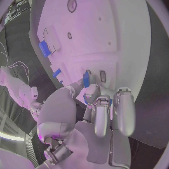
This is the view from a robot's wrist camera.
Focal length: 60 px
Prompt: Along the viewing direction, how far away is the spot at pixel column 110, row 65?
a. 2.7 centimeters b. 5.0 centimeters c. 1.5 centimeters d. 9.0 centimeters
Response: d.

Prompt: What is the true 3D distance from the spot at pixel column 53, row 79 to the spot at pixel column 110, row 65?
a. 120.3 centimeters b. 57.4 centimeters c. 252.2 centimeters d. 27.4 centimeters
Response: b.

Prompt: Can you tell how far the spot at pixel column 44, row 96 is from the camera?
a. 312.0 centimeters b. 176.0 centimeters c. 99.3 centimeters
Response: c.

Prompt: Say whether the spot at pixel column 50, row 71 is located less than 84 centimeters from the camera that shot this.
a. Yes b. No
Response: a.

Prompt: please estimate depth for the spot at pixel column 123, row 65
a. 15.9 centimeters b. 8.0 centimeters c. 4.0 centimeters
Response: b.

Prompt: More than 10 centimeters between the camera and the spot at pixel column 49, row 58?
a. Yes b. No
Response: a.

